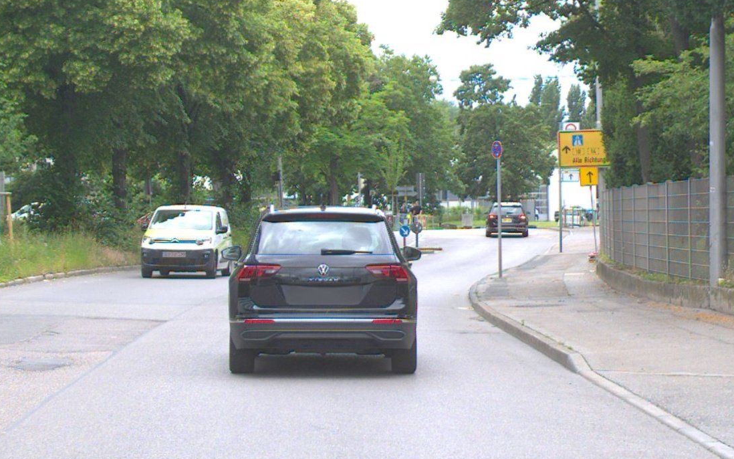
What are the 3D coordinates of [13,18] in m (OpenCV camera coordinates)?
(-9.46, -5.61, 61.29)

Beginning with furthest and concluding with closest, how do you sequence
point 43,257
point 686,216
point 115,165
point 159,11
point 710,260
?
point 115,165 > point 159,11 > point 43,257 > point 686,216 > point 710,260

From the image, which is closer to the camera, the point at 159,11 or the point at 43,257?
the point at 43,257

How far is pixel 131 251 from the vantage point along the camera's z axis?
200 feet

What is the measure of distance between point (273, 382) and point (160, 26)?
3869 centimetres

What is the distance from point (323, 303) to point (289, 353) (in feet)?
1.87

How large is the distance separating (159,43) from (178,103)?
13.5 m

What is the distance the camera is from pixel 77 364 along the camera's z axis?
981 inches

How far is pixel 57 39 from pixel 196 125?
1649cm

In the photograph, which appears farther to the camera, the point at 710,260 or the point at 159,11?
the point at 159,11

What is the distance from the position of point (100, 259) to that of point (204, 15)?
9.83m

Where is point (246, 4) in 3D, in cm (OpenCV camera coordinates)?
(-329, -608, 6238)

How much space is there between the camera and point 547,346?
27.7 metres

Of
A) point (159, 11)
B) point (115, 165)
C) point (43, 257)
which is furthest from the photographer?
point (115, 165)

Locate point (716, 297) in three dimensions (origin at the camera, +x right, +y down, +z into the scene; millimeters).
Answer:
(4805, 925, 31452)

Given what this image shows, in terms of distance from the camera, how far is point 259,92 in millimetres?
65551

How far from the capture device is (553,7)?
159ft

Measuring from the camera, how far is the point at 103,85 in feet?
197

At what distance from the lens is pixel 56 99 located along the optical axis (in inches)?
2563

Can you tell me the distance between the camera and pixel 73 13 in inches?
2395

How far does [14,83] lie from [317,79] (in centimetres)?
2172

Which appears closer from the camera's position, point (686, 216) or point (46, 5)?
point (686, 216)

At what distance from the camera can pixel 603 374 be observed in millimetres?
22162
